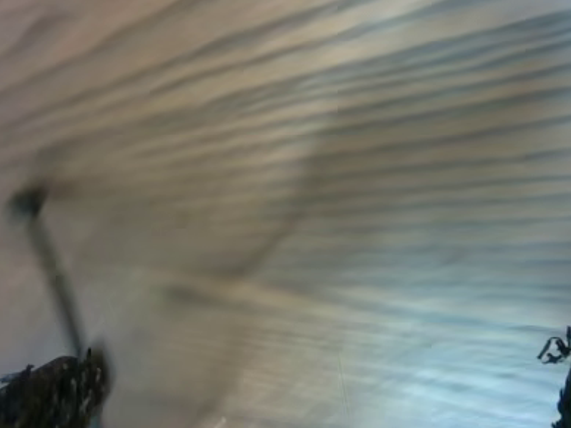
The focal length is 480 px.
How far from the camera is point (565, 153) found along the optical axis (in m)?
0.143

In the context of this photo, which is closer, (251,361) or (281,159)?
(281,159)

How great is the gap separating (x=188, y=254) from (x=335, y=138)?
91mm

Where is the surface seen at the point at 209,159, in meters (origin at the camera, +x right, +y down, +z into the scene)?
(-0.031, -0.023, 0.202)

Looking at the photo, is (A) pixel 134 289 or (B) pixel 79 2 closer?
(B) pixel 79 2

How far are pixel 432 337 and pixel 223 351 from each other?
10.1 centimetres

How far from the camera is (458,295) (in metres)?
0.173

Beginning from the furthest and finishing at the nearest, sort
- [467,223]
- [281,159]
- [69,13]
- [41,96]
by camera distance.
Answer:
[41,96], [69,13], [281,159], [467,223]

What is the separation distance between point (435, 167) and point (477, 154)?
0.049 ft

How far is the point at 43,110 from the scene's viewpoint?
9.22 inches

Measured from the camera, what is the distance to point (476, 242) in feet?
0.538

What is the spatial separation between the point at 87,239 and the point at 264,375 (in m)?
0.111

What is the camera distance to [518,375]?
0.172 meters

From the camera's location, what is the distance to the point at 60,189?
9.65 inches

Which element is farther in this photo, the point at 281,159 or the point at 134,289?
the point at 134,289

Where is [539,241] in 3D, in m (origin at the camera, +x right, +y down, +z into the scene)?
(0.087, 0.009, 0.154)

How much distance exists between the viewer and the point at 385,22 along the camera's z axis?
15.6cm

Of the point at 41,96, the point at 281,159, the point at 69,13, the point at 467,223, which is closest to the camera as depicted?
the point at 467,223

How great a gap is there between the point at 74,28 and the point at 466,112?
16.8 centimetres

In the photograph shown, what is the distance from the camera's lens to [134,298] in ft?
0.809

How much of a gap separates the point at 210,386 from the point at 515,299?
154 mm

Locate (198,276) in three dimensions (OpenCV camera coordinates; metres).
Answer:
(-0.039, 0.029, 0.224)

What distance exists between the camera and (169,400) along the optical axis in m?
0.259
